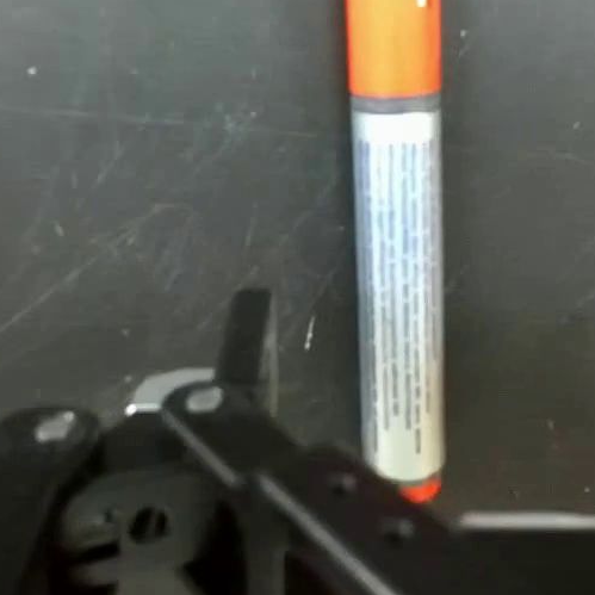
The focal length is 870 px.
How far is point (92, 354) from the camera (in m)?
0.201
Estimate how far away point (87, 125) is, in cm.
18.4
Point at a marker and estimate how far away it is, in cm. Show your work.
Pixel: (397, 215)
Edges: (354, 199), (441, 197)
Apparent span = sqrt((441 - 354)^2 + (199 - 197)^2) = 87 px
Real span ≈ 1.8 cm
Depth = focal length * real span / apparent span = 870 * 1.8 / 87 = 18.0 cm
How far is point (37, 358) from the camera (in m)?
0.200
